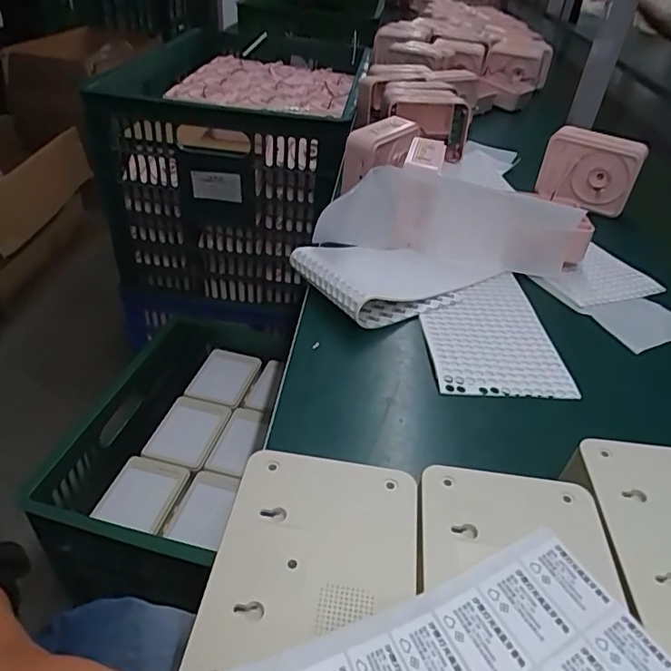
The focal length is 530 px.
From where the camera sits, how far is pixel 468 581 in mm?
269

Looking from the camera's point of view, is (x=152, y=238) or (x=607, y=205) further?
(x=152, y=238)

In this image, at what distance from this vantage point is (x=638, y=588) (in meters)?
0.277

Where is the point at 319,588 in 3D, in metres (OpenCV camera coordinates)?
(-0.008, 0.126, 0.265)

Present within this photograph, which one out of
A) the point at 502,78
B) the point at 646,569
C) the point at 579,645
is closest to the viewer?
the point at 579,645

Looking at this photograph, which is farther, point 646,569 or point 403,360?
point 403,360

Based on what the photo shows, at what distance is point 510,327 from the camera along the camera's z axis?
0.523 metres

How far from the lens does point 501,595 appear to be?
26.6 cm

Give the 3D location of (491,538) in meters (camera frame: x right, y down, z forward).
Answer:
(0.086, 0.112, 0.293)

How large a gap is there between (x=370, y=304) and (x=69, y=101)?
156.0 centimetres

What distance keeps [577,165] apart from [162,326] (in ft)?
2.697

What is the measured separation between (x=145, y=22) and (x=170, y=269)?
1.855 m

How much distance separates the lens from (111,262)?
1736 mm

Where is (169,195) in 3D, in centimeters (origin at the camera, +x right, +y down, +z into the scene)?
(-29.5, -24.9, 94.4)

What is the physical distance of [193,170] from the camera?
0.910 m

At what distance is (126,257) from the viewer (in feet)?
3.437

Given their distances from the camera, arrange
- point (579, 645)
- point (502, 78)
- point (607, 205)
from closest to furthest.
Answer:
point (579, 645)
point (607, 205)
point (502, 78)

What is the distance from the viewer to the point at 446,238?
0.612 meters

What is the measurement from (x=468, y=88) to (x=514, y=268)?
52.7 centimetres

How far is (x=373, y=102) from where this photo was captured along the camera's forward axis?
0.877m

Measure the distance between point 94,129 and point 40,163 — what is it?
86.5 centimetres

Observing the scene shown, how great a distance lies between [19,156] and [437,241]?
1534 mm

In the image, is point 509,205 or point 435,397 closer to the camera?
point 435,397
